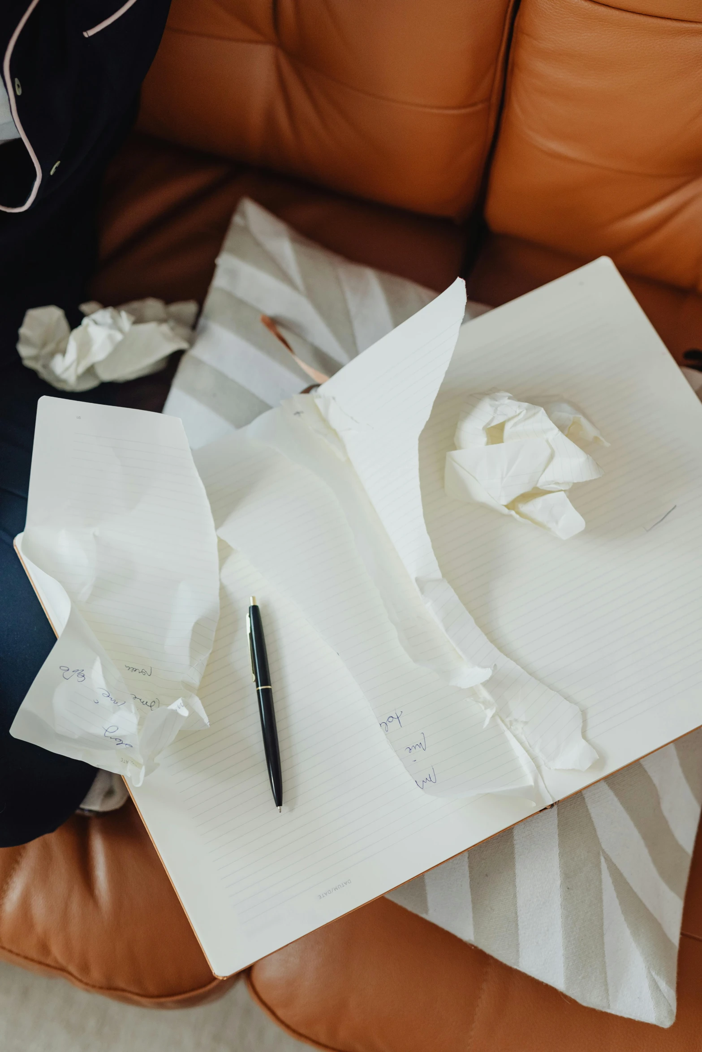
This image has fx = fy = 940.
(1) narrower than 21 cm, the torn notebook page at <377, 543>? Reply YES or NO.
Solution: YES
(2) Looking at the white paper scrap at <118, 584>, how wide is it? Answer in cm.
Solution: 11.2
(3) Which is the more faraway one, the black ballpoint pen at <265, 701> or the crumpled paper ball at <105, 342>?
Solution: crumpled paper ball
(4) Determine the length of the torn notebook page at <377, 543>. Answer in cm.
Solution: 26.7
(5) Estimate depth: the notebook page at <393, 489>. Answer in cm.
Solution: 58.0
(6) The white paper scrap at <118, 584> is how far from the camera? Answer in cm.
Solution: 56.9
